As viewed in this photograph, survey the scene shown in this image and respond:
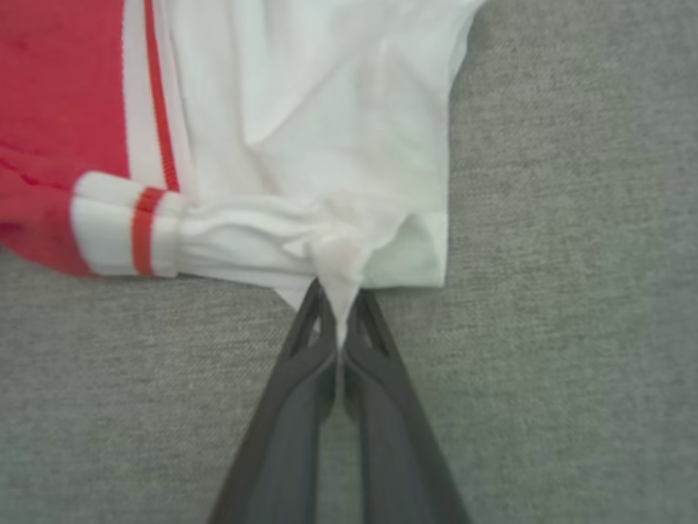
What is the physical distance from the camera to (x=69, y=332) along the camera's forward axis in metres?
0.104

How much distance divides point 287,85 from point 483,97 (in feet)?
0.152

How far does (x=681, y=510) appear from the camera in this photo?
0.299 ft

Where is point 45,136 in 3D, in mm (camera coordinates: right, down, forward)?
(-77, -32, 106)

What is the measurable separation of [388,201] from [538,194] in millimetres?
34

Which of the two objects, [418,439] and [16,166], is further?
[16,166]

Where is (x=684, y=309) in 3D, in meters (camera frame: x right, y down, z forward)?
(0.070, 0.010, 0.096)

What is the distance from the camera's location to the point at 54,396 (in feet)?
0.336

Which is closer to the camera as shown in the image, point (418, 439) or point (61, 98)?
point (418, 439)

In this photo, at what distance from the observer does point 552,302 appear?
0.098 meters

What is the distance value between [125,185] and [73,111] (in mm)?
29

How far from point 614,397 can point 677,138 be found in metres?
0.058

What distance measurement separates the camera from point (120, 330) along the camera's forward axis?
103 mm

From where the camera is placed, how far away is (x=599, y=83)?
0.104 m

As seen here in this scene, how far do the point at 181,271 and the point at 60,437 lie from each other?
4.8cm

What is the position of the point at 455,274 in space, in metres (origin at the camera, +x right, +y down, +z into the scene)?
(0.023, 0.003, 0.100)

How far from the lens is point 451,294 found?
0.326 feet

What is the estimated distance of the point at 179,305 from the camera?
103 mm

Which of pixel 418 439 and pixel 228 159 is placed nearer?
pixel 418 439

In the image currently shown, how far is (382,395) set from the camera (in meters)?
0.073

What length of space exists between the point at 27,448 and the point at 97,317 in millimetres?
35
